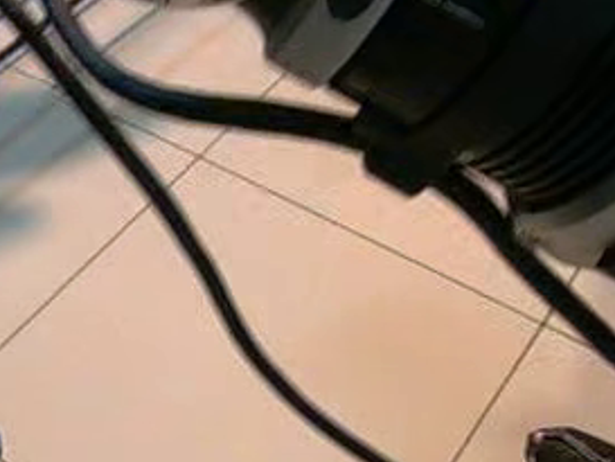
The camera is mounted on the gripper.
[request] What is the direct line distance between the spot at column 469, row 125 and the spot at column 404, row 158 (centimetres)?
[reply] 1.6cm
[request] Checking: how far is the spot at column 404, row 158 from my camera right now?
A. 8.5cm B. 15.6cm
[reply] B
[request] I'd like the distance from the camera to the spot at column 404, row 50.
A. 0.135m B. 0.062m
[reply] A
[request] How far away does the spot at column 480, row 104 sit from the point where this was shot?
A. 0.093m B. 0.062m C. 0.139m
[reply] C
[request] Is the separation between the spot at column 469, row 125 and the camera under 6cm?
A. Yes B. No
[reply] B
